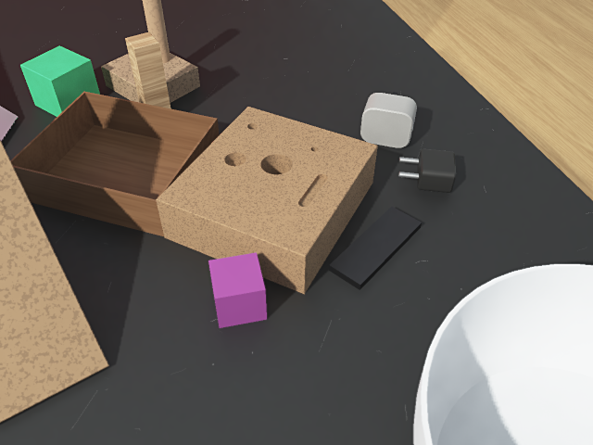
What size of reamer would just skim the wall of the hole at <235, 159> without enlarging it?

16 millimeters.

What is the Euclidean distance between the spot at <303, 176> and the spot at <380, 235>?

72 millimeters.

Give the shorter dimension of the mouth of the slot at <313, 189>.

8 millimeters.

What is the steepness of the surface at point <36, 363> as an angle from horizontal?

39 degrees.

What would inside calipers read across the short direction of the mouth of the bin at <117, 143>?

102 millimeters.

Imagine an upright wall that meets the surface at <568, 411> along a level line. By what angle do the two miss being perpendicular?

0 degrees.

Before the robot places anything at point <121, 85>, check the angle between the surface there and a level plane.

90 degrees.

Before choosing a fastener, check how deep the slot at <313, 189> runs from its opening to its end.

4 millimeters.

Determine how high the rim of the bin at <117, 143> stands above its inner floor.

34 millimeters.

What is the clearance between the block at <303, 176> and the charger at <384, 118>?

46 millimeters.

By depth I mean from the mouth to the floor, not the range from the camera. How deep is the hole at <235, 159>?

9 millimeters.

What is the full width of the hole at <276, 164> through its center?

24 millimeters.

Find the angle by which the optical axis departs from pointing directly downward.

45 degrees.

